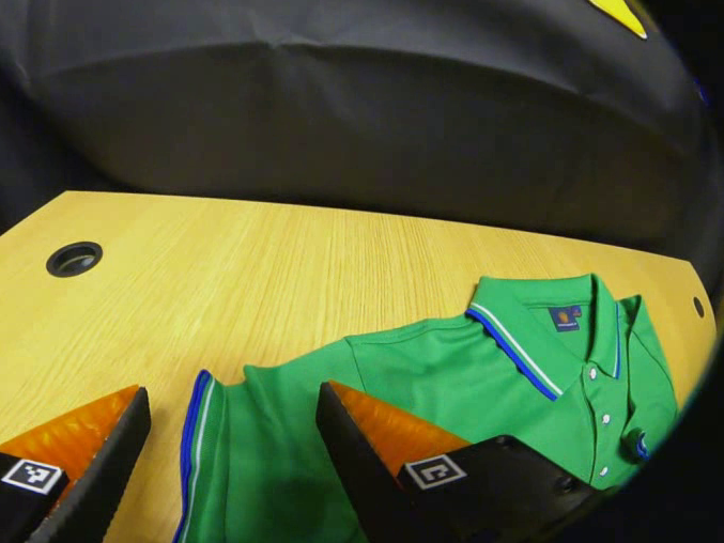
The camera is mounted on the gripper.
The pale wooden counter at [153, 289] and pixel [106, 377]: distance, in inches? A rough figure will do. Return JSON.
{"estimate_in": 3}

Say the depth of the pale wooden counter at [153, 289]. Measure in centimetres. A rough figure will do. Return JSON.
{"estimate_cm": 19}

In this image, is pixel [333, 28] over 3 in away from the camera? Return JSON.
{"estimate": true}

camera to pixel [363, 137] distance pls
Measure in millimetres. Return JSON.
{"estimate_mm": 282}

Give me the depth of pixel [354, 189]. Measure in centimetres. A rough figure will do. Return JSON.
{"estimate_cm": 32}

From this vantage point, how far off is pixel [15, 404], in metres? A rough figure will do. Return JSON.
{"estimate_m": 0.09}

